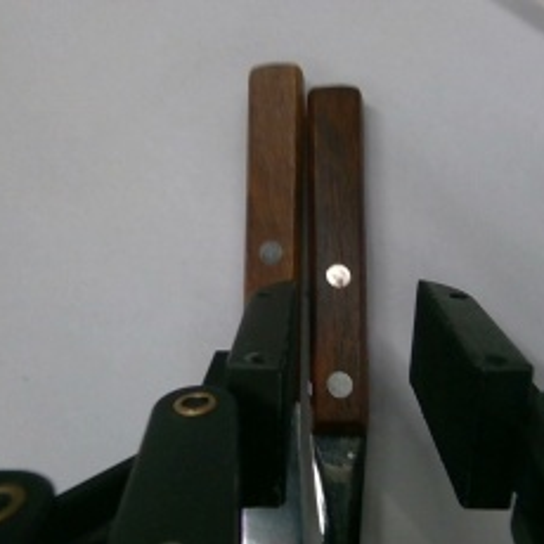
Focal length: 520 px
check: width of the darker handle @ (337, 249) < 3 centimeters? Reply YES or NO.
YES
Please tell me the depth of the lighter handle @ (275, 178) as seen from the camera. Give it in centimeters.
14 centimeters
